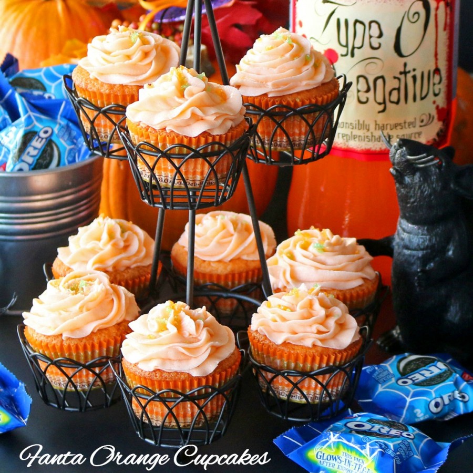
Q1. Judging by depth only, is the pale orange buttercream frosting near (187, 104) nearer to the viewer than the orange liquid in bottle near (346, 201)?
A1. Yes

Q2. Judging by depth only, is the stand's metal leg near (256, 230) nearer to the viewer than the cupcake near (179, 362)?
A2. No

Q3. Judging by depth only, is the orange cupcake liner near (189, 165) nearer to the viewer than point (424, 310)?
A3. Yes

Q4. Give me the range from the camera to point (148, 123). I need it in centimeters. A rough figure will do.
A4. 60 centimeters

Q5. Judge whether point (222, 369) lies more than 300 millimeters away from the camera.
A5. Yes

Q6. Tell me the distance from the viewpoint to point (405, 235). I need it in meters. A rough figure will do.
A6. 0.70 meters

